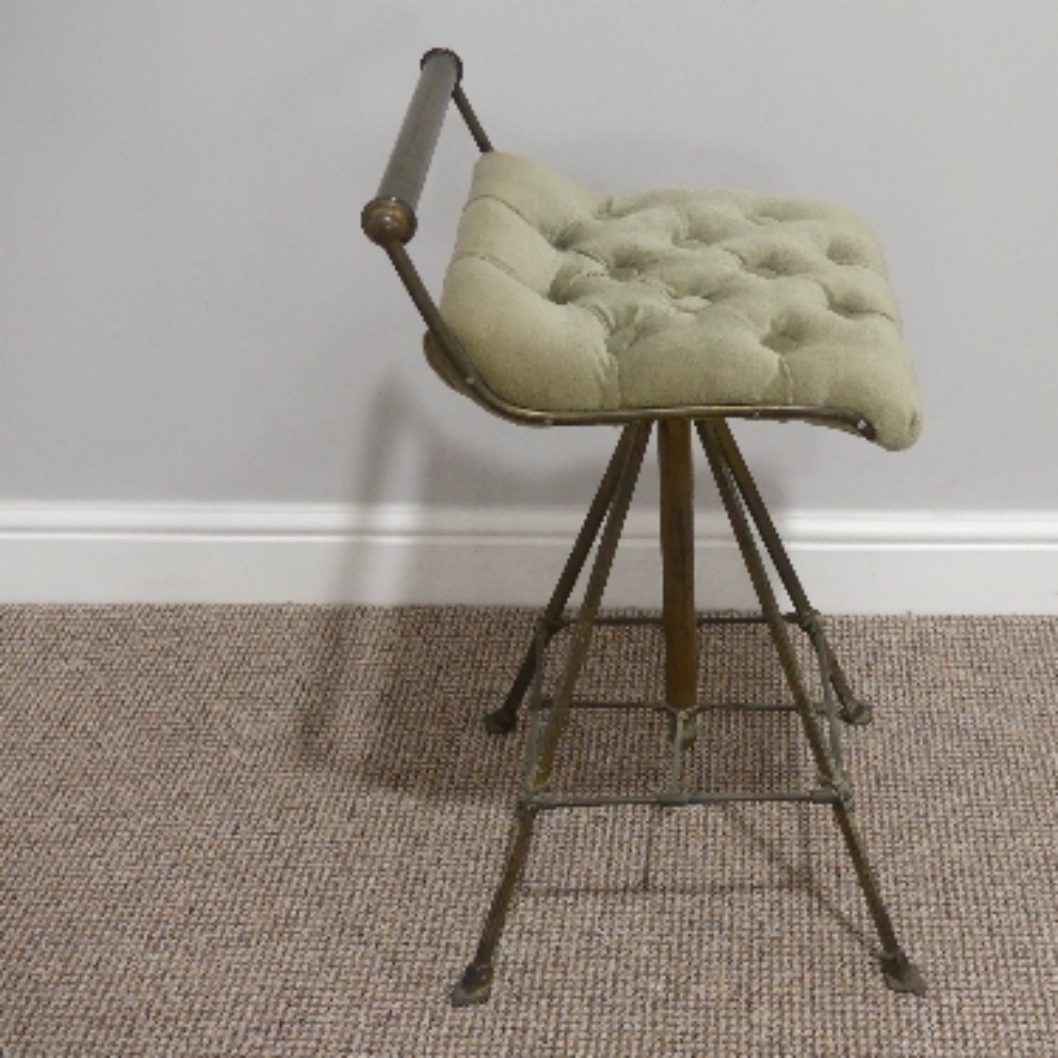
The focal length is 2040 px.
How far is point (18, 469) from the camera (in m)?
1.952
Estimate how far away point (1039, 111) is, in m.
1.750
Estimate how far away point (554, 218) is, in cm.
157.3
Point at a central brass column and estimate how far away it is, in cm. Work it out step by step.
Position in the image: (678, 562)
Endpoints: (675, 418), (681, 709)
Size in the image = √((681 − 675)² + (709 − 418)²) = 291 px
Real size ≈ 23.3 cm
Depth = focal length × real size / size in the image = 2040 × 23.3 / 291 = 163.3 cm
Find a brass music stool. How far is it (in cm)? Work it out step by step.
Position in the image: (667, 371)
Endpoints: (455, 57), (895, 988)
Size in the image = √((895 − 455)² + (988 − 57)²) = 1030 px
Real size ≈ 73.8 cm
Depth = focal length × real size / size in the image = 2040 × 73.8 / 1030 = 146.2 cm
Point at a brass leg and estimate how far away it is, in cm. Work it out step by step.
Position in the image: (554, 729)
Endpoints: (464, 1005), (644, 424)
Size in the image = √((644 − 464)² + (1005 − 424)²) = 608 px
Real size ≈ 47.8 cm
Depth = focal length × real size / size in the image = 2040 × 47.8 / 608 = 160.4 cm
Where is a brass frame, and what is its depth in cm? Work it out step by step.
Position in the image: (675, 574)
Endpoints: (421, 66), (895, 988)
Size in the image = √((895 − 421)² + (988 − 66)²) = 1037 px
Real size ≈ 80.2 cm
Depth = focal length × real size / size in the image = 2040 × 80.2 / 1037 = 157.8 cm
